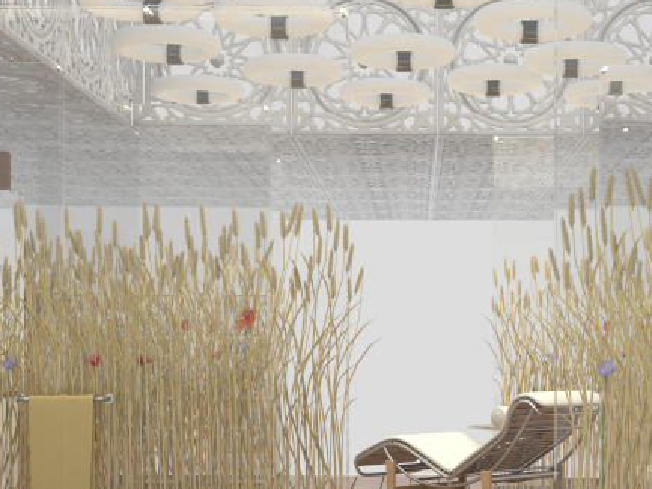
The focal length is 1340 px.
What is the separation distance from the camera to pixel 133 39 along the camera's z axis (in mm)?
6145

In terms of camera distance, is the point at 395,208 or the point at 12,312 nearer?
the point at 12,312

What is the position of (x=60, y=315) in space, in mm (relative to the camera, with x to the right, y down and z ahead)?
(-1177, 321, 6078)

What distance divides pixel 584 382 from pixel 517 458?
3.56m

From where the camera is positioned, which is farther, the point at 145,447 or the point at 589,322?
the point at 145,447

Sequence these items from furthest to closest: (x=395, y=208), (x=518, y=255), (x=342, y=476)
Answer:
(x=395, y=208), (x=518, y=255), (x=342, y=476)

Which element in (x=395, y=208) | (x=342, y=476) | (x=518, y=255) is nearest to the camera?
(x=342, y=476)

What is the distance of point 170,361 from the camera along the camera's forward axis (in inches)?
237

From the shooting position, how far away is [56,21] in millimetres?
6176

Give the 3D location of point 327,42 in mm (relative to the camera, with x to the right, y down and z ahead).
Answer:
(12, -899, 6086)

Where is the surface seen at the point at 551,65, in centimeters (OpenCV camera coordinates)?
(160, -126, 945)

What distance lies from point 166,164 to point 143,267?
0.47m

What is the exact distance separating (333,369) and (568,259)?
160cm

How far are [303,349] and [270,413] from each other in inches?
12.6

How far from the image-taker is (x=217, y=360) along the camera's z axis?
19.7ft

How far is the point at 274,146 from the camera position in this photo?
19.9ft

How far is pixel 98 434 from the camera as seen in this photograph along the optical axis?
603cm

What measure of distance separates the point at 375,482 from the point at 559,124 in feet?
20.0

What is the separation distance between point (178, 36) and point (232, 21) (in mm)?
251

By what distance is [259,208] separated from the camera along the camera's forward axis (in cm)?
605

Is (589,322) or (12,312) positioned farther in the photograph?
(12,312)

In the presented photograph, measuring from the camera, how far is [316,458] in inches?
234

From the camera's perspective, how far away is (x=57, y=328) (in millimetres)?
6072
